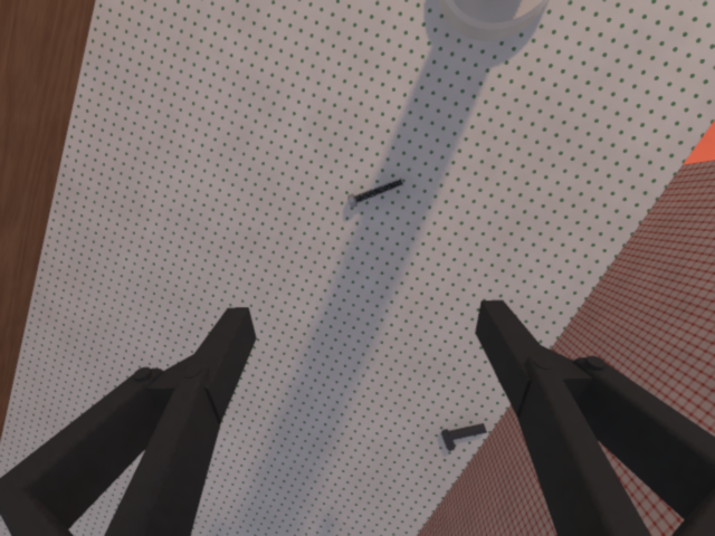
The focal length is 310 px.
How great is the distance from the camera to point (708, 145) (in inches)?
33.23

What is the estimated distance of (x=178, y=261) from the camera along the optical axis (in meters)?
0.336

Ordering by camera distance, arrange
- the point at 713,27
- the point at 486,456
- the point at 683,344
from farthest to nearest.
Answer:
the point at 486,456 > the point at 683,344 > the point at 713,27

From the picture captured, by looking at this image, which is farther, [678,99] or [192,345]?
[192,345]

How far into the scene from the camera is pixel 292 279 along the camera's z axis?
320 millimetres

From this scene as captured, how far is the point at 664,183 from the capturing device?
9.97 inches

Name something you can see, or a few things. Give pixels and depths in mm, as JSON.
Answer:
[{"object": "hex key", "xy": [460, 433], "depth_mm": 314}, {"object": "bolt", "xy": [372, 192], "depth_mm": 282}]

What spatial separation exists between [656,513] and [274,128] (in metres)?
0.669

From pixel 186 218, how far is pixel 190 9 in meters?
0.190

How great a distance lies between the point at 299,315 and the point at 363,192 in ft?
0.463

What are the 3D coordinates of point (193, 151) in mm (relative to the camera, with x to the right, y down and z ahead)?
(-162, -116, 310)

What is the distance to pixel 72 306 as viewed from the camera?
370mm

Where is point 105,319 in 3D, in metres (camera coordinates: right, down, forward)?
(-0.295, 0.061, 0.366)

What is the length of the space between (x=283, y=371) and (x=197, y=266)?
0.479 feet

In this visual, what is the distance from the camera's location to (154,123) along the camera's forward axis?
0.311 m

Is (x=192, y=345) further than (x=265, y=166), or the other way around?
(x=192, y=345)

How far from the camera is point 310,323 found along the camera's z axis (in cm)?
32.6

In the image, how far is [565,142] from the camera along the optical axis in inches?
10.18
